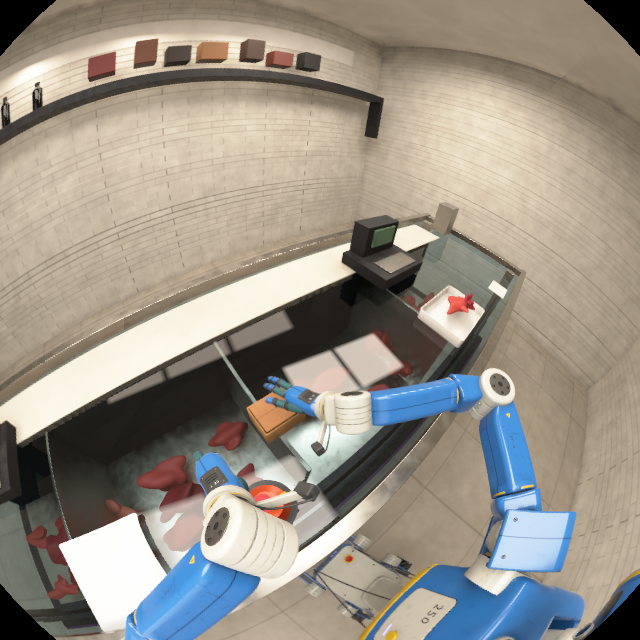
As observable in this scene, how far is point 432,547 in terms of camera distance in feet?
3.225

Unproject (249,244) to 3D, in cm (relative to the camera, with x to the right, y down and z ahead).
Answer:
(-92.3, -98.8, 308.2)

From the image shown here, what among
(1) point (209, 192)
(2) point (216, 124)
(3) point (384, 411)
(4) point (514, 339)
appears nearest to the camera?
(3) point (384, 411)

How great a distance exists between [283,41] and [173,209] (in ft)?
7.390

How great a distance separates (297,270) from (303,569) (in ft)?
3.950

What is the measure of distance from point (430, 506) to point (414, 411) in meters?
1.410

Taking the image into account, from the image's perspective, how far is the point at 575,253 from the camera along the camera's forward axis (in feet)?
5.526

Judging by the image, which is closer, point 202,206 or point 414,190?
point 202,206

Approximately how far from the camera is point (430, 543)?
1005mm

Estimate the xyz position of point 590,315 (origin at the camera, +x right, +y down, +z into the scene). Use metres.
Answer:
(3.237, -0.054, 1.718)

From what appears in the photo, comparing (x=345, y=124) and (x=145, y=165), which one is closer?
(x=145, y=165)

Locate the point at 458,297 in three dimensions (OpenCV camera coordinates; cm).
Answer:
(70.2, -11.4, 113.0)

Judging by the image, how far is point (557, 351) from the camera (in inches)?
87.52

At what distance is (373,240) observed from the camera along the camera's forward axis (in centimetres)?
122.7

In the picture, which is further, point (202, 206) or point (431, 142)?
point (431, 142)

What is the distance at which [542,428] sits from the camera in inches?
61.90

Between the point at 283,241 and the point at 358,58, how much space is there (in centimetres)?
296.2

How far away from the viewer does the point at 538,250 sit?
2.072 metres

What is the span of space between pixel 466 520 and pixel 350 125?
449.0 cm

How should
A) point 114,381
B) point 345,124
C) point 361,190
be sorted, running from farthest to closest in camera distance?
point 361,190 > point 345,124 > point 114,381

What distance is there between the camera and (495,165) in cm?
203.2

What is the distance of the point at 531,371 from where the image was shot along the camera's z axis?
208.2cm

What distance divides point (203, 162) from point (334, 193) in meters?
2.070
